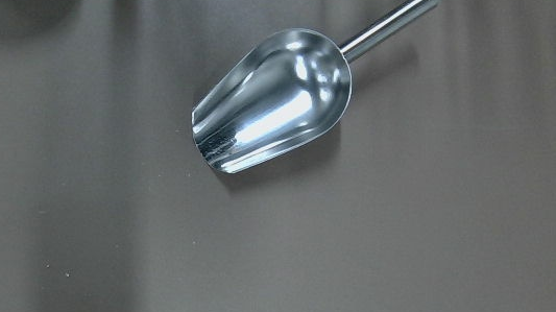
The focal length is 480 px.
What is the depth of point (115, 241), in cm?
44.3
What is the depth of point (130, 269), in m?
0.44
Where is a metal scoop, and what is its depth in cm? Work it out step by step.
Location: (284, 95)
Edge pixels: (285, 30), (346, 108)
Apparent size = sqrt((346 - 285)^2 + (108 - 30)^2) = 99 px
True size: about 8.7 cm
Depth = focal length * true size / apparent size = 480 * 8.7 / 99 = 42.2 cm
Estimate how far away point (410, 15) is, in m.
0.41
